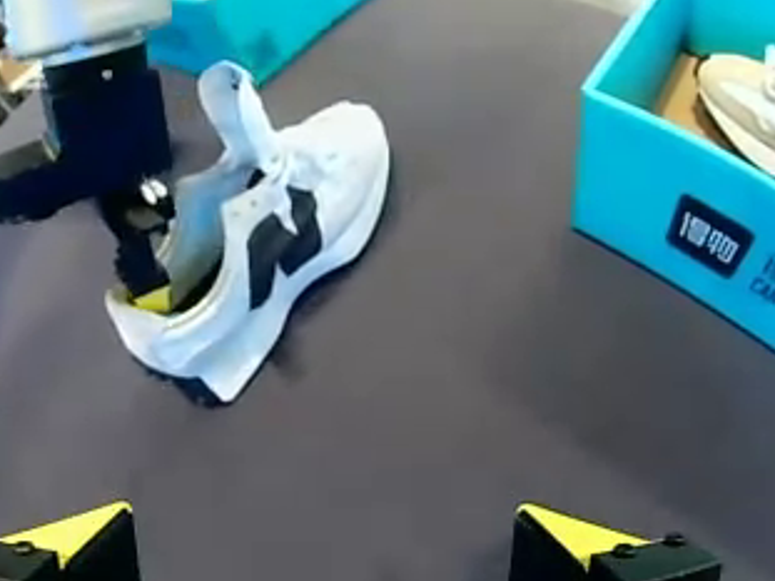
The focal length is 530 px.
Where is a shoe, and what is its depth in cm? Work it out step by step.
Position in the image: (287, 208)
Edge pixels: (188, 384), (300, 123)
Size in the image = √((300 − 188)² + (384 − 123)²) = 284 px
True size ≈ 21.9 cm
Distance from the camera = focal length × true size / size in the image = 530 × 21.9 / 284 = 40.9 cm
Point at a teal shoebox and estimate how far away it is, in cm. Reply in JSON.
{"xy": [708, 233], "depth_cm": 26.8}
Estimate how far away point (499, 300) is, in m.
0.38
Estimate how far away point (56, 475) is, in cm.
44.0
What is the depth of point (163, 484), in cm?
40.1
